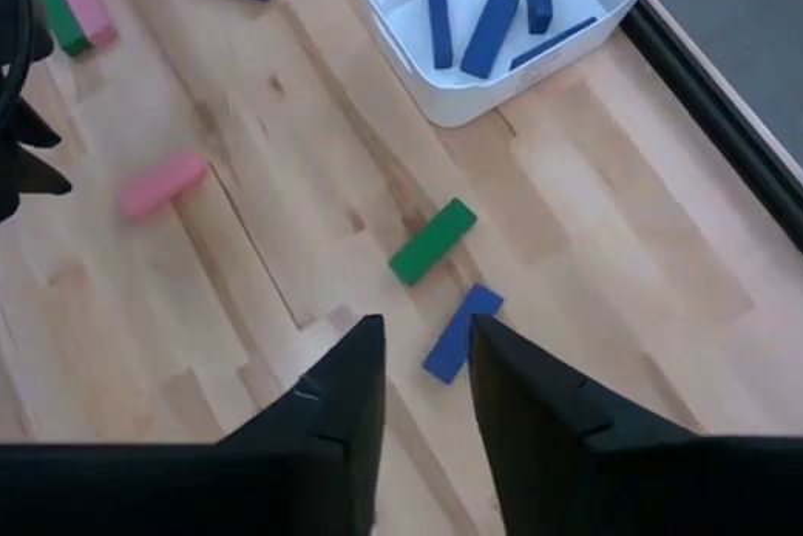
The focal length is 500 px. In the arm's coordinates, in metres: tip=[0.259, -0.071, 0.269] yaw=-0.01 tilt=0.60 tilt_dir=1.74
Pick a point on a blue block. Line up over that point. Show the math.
Blue block: pixel (448, 365)
Spot straight below the gripper: (447, 362)
Offset right in the picture ≈ 0.000 m
Offset up in the picture ≈ -0.002 m
Picture right, in the arm's axes = (cos(yaw), sin(yaw)) = (cos(-0.01), sin(-0.01)) = (1.000, -0.010)
Picture up, in the arm's axes = (-sin(yaw), cos(yaw)) = (0.010, 1.000)
Move = offset right * picture right + offset up * picture up = 0.000 * (1.000, -0.010) + (-0.002) * (0.010, 1.000) = (0.000, -0.002) m
Goal = tip + move = (0.259, -0.071) + (0.000, -0.002) = (0.259, -0.073) m
Distance to move = sqrt(0.000^2 + (-0.002)^2) = 0.002 m
Lined up before the move (within 0.02 m)? 0.002 < 0.02, so yes
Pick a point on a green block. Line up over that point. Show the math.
Green block: pixel (456, 218)
Spot straight below the gripper: (447, 362)
Offset right in the picture ≈ 0.008 m
Offset up in the picture ≈ 0.107 m
Picture right, in the arm's axes = (cos(yaw), sin(yaw)) = (cos(-0.01), sin(-0.01)) = (1.000, -0.010)
Picture up, in the arm's axes = (-sin(yaw), cos(yaw)) = (0.010, 1.000)
Move = offset right * picture right + offset up * picture up = 0.008 * (1.000, -0.010) + 0.107 * (0.010, 1.000) = (0.009, 0.107) m
Goal = tip + move = (0.259, -0.071) + (0.009, 0.107) = (0.268, 0.036) m
Distance to move = sqrt(0.009^2 + 0.107^2) = 0.107 m
Lined up before the move (within 0.02 m)? 0.107 >= 0.02, so no
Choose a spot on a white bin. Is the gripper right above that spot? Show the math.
White bin: pixel (456, 96)
Spot straight below the gripper: (447, 362)
Offset right in the picture ≈ 0.009 m
Offset up in the picture ≈ 0.182 m
Picture right, in the arm's axes = (cos(yaw), sin(yaw)) = (cos(-0.01), sin(-0.01)) = (1.000, -0.010)
Picture up, in the arm's axes = (-sin(yaw), cos(yaw)) = (0.010, 1.000)
Move = offset right * picture right + offset up * picture up = 0.009 * (1.000, -0.010) + 0.182 * (0.010, 1.000) = (0.011, 0.182) m
Goal = tip + move = (0.259, -0.071) + (0.011, 0.182) = (0.270, 0.111) m
Distance to move = sqrt(0.011^2 + 0.182^2) = 0.182 m
Lined up (within 0.02 m)? 0.182 >= 0.02, so no
